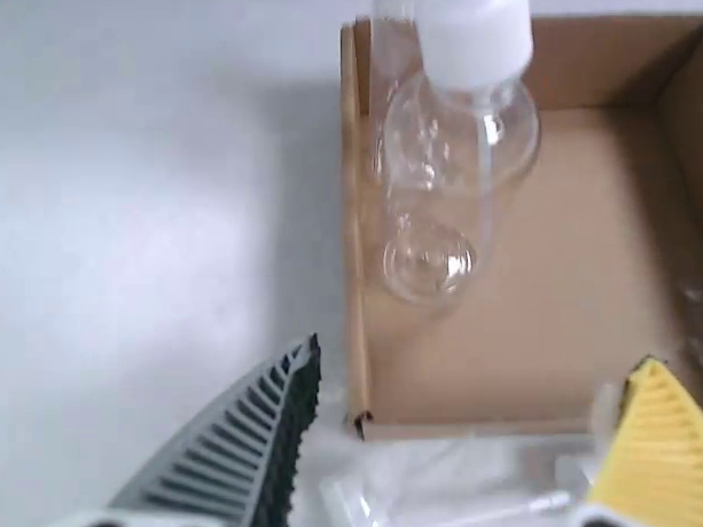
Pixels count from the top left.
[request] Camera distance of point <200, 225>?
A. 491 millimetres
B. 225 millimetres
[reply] B
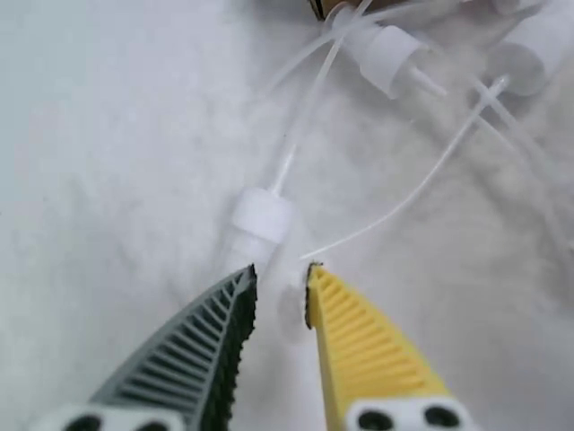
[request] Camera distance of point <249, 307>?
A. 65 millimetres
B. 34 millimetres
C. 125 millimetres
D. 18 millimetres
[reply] C
